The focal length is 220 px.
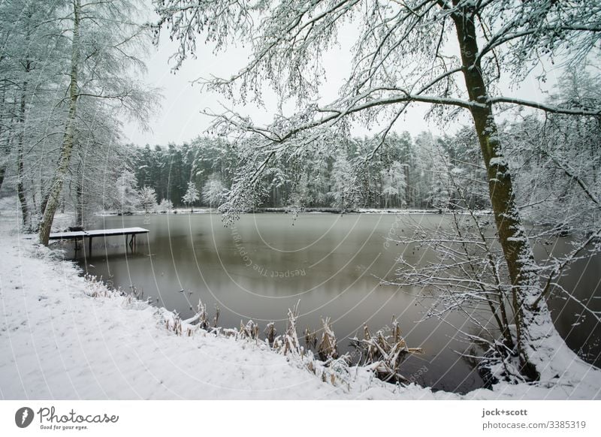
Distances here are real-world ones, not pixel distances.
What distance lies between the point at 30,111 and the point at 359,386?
7273 millimetres

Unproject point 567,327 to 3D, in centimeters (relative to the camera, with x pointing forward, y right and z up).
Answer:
(398, 480, -196)

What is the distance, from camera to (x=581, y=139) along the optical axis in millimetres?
2246

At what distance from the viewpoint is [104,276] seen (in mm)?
8211

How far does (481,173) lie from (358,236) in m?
12.2

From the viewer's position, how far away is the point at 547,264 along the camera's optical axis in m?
1.97

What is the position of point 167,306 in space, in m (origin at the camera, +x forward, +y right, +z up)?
(5.59, -3.35, -2.23)

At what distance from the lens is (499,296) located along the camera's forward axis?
7.06 ft

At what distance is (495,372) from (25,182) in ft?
30.6

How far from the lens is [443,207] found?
104 inches

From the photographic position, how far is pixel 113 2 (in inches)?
195

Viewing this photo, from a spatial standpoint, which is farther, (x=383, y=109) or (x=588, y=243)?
(x=383, y=109)

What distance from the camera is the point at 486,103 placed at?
7.21ft

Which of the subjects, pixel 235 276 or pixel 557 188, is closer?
pixel 557 188

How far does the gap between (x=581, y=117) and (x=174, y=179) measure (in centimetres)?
733

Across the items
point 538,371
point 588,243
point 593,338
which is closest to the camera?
point 588,243

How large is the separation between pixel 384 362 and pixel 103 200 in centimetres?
909

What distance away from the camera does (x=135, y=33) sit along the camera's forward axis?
16.8 feet

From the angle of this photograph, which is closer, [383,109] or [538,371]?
[538,371]

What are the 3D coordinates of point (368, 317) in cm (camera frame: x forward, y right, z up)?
(479, 147, -216)

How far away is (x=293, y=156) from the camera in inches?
84.6

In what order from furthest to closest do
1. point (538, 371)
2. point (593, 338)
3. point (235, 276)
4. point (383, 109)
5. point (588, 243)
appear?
point (235, 276)
point (593, 338)
point (383, 109)
point (538, 371)
point (588, 243)

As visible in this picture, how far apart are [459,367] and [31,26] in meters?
8.86
